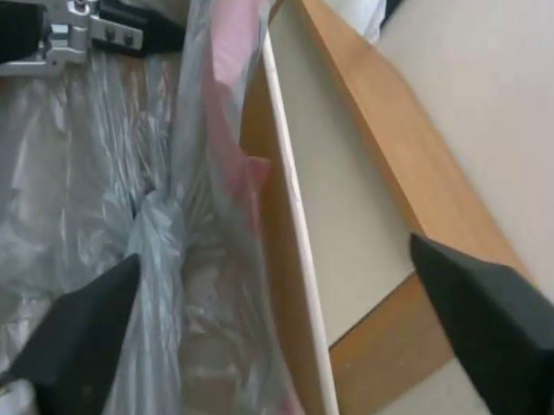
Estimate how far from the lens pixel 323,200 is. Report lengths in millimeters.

445

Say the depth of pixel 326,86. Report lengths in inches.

18.0

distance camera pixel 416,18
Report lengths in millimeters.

759

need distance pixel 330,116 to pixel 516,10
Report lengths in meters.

0.404

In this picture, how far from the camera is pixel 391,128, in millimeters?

454

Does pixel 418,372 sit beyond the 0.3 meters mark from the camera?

yes

